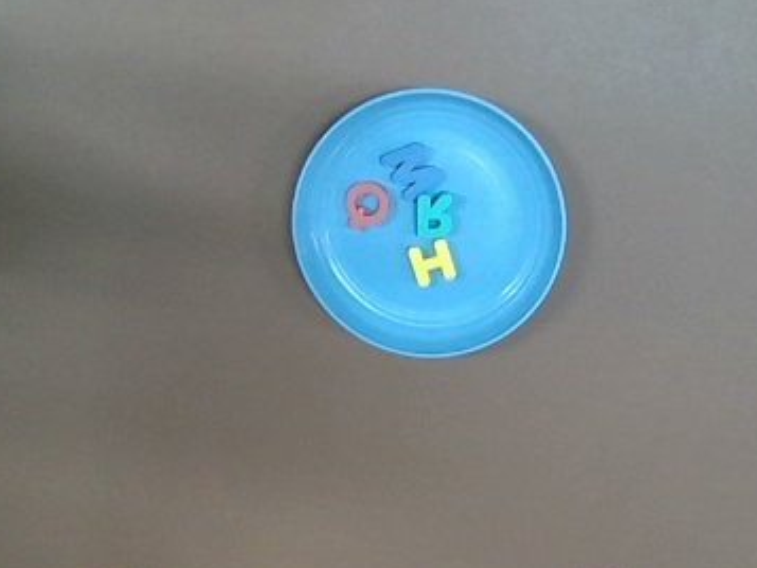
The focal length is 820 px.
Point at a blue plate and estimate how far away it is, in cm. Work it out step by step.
Location: (427, 202)
Endpoints: (293, 223), (565, 223)
Apparent size = 565 − 293 = 272 px
Actual size ≈ 19.7 cm
Distance = focal length × actual size / apparent size = 820 × 19.7 / 272 = 59.4 cm
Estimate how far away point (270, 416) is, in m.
0.671
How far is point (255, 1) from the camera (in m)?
0.580
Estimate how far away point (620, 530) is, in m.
0.674
